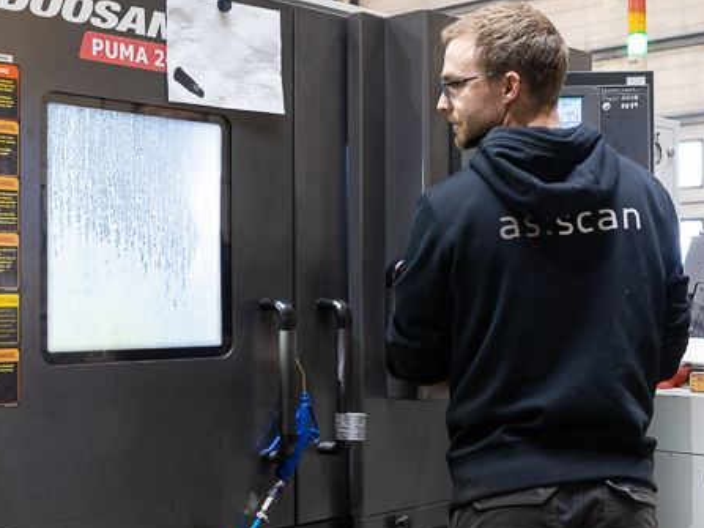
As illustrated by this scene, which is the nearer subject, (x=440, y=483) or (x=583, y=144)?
(x=583, y=144)

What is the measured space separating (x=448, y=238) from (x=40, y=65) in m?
0.69

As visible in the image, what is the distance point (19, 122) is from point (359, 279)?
73 centimetres

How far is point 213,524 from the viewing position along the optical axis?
1.78m

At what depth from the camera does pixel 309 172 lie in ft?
6.34

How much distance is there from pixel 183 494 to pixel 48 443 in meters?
0.28

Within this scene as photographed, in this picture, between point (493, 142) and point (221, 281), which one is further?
point (221, 281)

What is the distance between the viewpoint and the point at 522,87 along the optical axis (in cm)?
149

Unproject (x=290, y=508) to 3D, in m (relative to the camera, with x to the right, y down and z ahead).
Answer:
(-0.12, 0.46, 1.90)

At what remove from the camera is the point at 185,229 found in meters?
1.74

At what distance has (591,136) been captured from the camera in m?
1.45

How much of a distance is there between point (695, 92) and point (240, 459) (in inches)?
148

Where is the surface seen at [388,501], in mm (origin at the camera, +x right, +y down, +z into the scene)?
(73, 478, 2022)

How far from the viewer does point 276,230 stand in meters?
1.87

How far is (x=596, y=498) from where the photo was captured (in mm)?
1383

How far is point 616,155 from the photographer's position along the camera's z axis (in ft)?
4.92

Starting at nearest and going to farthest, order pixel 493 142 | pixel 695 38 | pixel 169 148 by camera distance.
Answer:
pixel 493 142 → pixel 169 148 → pixel 695 38

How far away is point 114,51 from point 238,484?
0.79 meters

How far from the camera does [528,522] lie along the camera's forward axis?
1.36m

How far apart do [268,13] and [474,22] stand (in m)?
0.51

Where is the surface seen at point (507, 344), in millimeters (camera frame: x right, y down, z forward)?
(216, 111, 1390)

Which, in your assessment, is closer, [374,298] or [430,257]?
[430,257]

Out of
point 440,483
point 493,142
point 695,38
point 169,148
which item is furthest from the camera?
point 695,38
